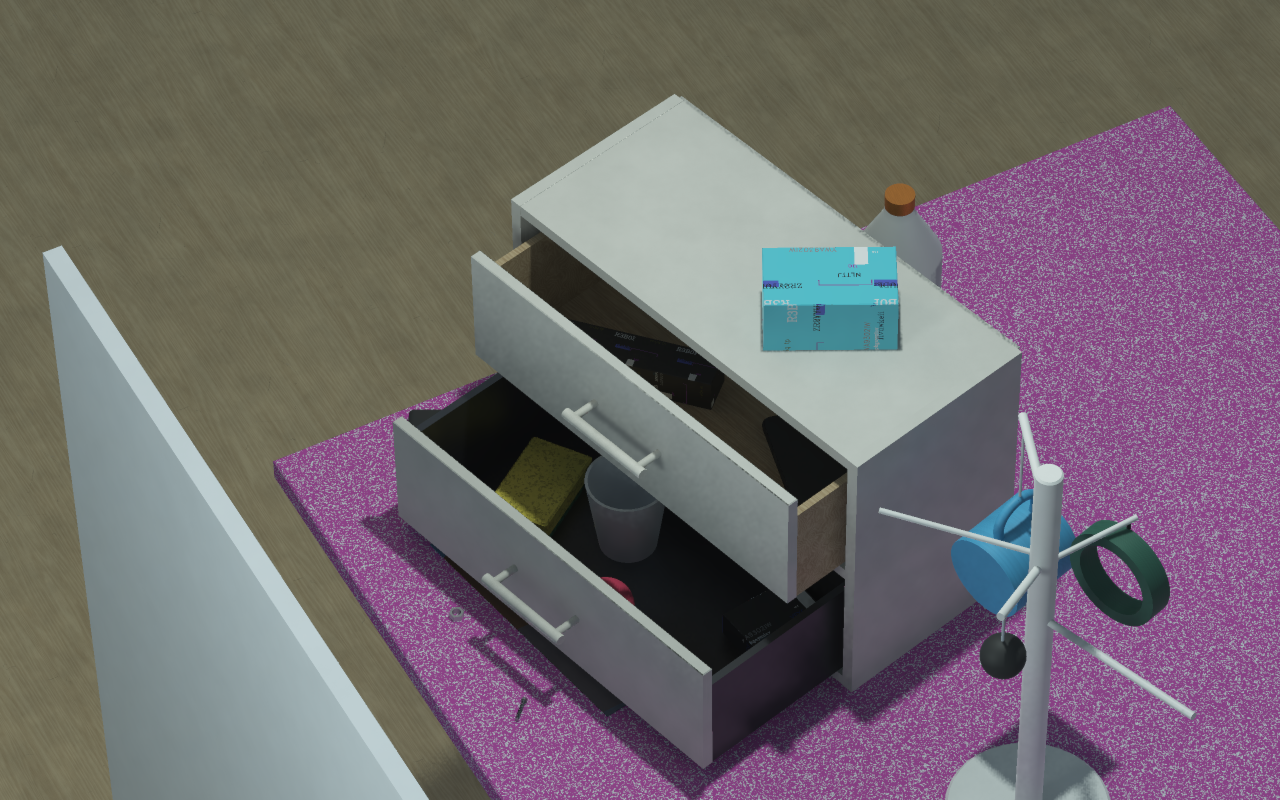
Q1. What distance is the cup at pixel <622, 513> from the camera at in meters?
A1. 5.39

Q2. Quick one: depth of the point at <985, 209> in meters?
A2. 5.82

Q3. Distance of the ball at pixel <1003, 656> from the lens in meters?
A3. 4.95

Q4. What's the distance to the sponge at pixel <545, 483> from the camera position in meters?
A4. 5.50

